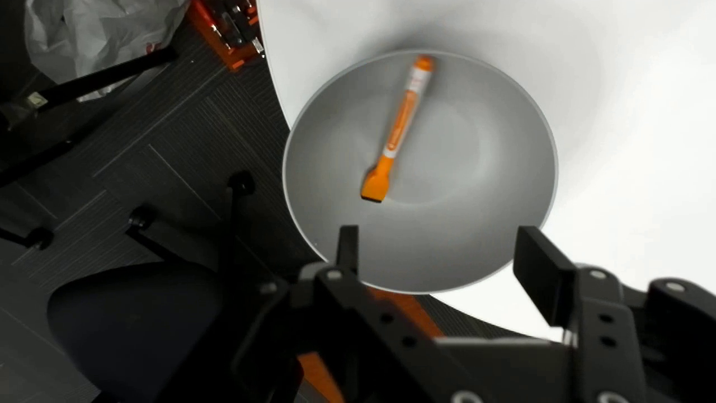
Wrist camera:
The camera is 11.9 inches above the table.
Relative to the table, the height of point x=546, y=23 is 0.0 inches.
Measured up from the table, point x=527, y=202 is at 2.1 inches.
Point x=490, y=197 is 0.9 inches above the table.
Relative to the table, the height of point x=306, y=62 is 0.0 inches.
